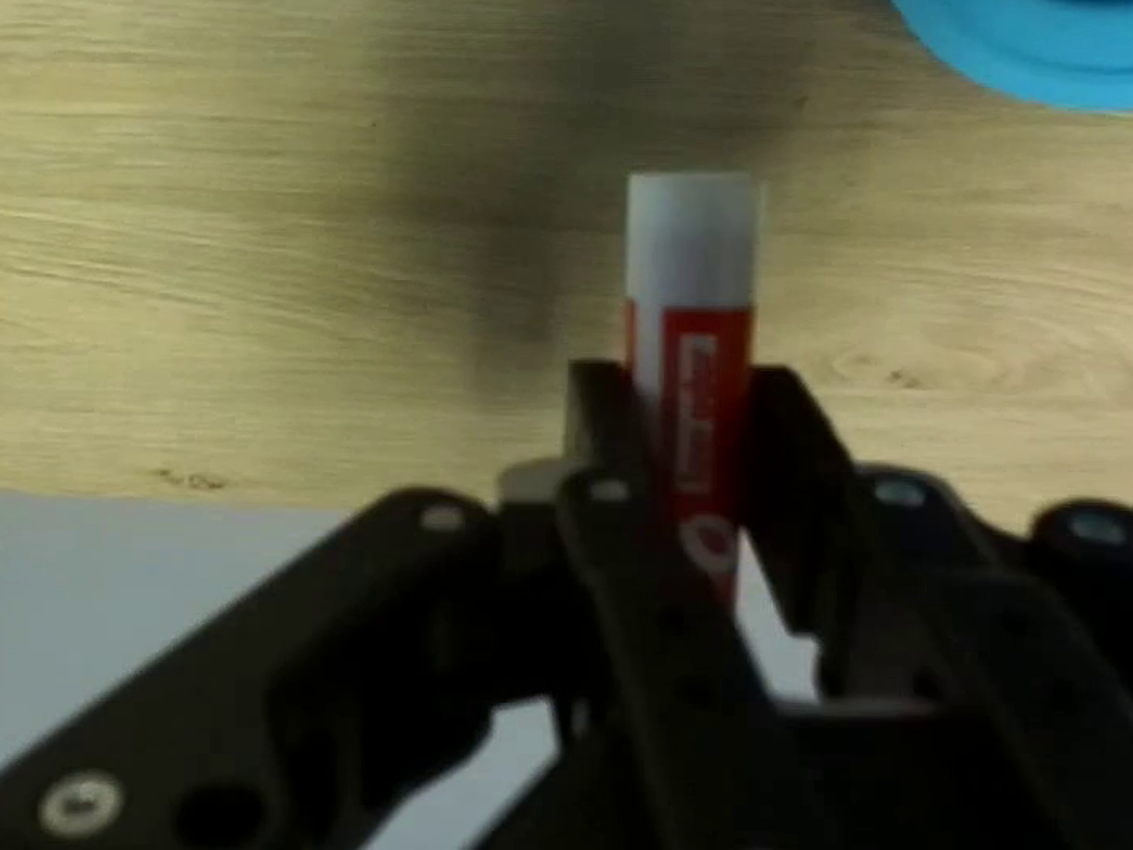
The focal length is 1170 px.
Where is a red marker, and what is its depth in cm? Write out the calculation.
Pixel: (692, 213)
Endpoints: (636, 385), (748, 388)
Span in pixels = √((748 - 636)² + (388 - 385)²) = 112 px
True span ≈ 1.5 cm
Distance = focal length × true span / span in pixels = 1170 × 1.5 / 112 = 15.7 cm
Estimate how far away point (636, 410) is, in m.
0.152
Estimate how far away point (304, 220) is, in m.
0.330
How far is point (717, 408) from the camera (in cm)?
15.5
